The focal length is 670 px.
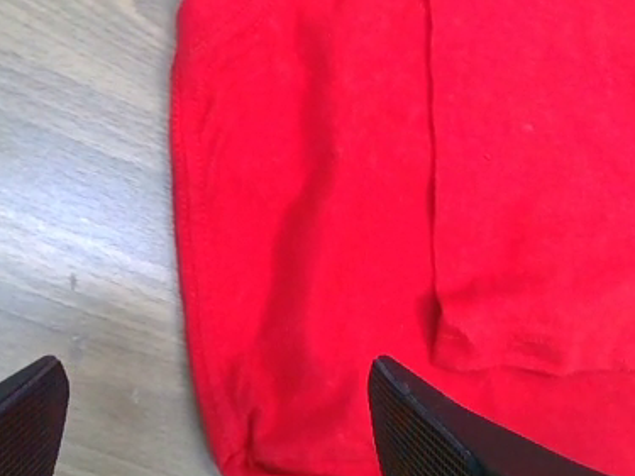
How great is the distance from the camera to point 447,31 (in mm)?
279

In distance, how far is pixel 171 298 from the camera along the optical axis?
0.241 meters

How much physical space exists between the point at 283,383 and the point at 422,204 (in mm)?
90

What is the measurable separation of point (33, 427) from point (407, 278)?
0.565 feet

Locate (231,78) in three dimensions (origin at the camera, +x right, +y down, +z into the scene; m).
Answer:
(-0.033, -0.059, 0.251)

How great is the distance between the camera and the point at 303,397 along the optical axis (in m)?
0.245

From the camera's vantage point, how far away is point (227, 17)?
0.827 ft

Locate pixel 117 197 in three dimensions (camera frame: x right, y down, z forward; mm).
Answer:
(-73, -15, 238)

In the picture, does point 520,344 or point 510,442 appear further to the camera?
point 520,344

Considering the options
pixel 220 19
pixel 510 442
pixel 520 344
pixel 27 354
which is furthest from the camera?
pixel 520 344

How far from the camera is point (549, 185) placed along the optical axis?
0.946ft

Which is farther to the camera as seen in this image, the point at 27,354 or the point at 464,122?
the point at 464,122

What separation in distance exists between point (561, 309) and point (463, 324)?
0.046 metres

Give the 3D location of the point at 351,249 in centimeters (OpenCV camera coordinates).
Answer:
(1.2, 0.5, 25.7)

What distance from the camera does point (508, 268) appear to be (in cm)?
27.7

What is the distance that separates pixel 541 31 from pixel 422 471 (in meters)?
0.235

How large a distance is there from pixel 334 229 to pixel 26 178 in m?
0.114

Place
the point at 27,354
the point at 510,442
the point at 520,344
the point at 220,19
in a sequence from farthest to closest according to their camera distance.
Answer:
the point at 520,344 → the point at 220,19 → the point at 27,354 → the point at 510,442

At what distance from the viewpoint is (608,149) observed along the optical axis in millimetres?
299

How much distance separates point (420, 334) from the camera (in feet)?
0.871

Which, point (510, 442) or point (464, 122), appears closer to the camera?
point (510, 442)

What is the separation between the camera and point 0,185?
8.88 inches

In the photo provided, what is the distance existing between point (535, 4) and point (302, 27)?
10.2 centimetres
